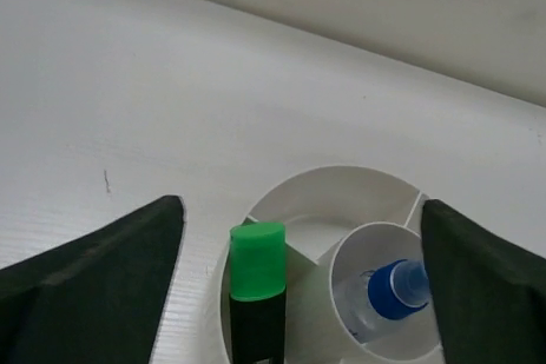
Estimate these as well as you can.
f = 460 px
Operator: With respect to the gripper, is the green cap located on the left or on the right?
Robot: left
Operator: Could you estimate how far the green cap is from the camera? Measure in m.
Robot: 0.212
